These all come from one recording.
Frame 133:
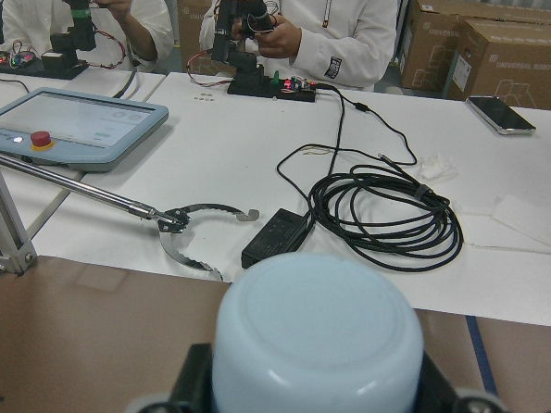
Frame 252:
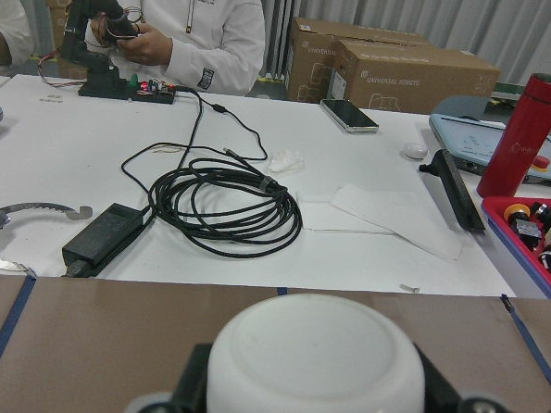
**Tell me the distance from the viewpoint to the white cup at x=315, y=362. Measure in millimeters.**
approx. 113 mm

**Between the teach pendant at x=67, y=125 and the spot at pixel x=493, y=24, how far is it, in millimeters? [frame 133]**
approx. 2481 mm

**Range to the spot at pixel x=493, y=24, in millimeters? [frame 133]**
approx. 2440 mm

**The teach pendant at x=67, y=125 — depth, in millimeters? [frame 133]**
approx. 766 mm

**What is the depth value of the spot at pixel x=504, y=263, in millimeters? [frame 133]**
approx. 599 mm

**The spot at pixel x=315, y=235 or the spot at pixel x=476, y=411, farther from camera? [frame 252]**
the spot at pixel x=315, y=235

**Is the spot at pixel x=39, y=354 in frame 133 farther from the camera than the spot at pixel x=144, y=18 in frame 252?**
no

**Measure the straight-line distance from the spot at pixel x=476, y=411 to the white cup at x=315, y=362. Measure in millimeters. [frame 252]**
approx. 41 mm

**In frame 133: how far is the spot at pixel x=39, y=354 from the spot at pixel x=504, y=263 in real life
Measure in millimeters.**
approx. 573 mm

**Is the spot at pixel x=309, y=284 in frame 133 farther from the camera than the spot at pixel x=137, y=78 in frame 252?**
no

